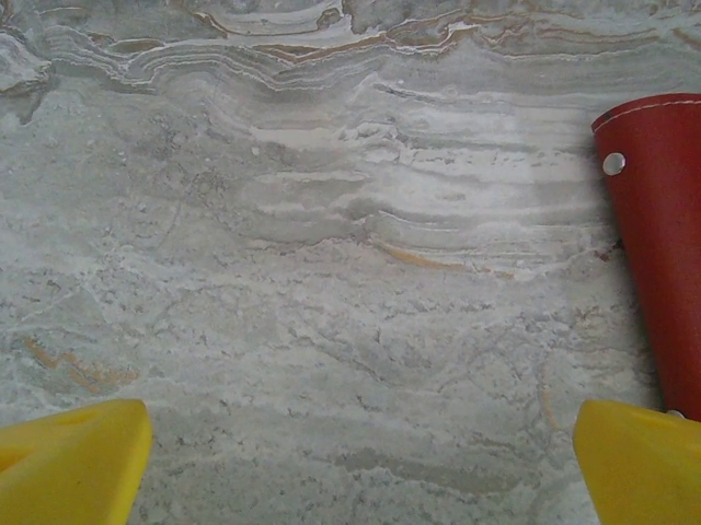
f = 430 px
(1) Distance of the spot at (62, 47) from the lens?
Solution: Around 5.6 inches
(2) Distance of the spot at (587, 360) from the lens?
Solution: Around 4.7 inches
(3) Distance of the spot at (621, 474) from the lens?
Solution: Around 3.1 inches
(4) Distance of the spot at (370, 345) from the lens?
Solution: Around 4.7 inches
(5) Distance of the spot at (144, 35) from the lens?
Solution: Around 5.7 inches
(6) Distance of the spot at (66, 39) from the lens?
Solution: Around 5.6 inches
